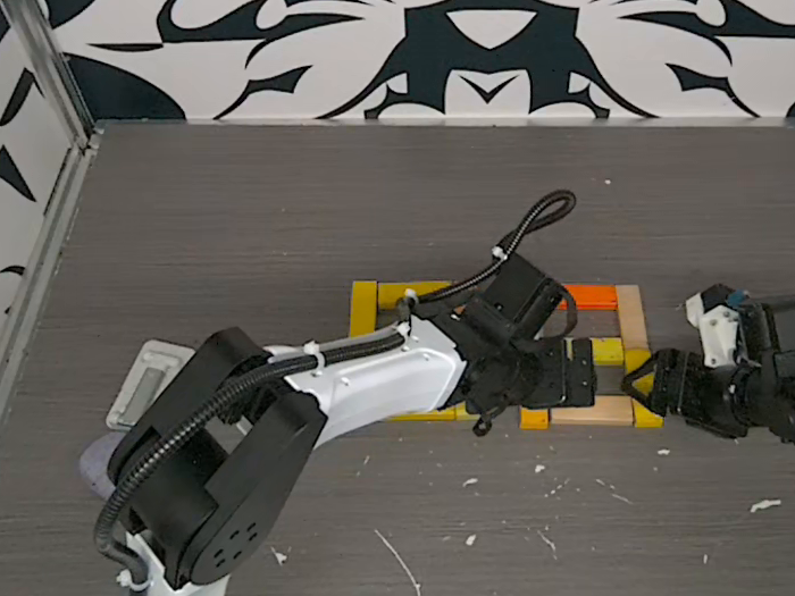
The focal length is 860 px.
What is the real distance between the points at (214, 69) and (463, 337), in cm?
67.6
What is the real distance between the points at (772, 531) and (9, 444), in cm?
82.7
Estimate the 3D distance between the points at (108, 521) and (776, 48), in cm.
104.6
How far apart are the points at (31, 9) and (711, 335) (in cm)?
91.0
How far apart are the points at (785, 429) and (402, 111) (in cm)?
72.8
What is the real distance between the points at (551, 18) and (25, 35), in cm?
68.2
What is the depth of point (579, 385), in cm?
83.5
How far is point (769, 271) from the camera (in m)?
1.074
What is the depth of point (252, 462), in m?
0.497
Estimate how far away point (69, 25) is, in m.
1.142
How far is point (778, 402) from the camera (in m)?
0.715
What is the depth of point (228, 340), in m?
0.536
